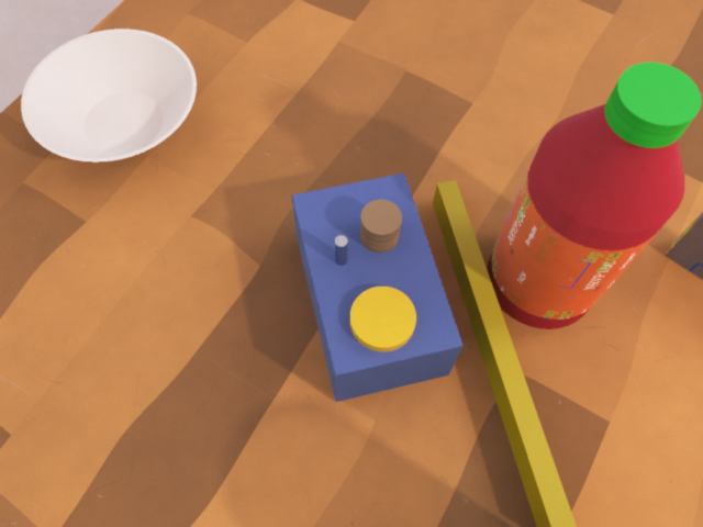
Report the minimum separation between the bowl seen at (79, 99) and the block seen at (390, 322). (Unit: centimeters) Roughly 8.8 cm
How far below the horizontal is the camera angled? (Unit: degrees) Roughly 63 deg
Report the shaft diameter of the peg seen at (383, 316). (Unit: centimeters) Roughly 3.1 cm
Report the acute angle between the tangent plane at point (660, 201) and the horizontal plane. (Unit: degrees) Roughly 59 deg
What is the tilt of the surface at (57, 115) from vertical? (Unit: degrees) Roughly 42 deg
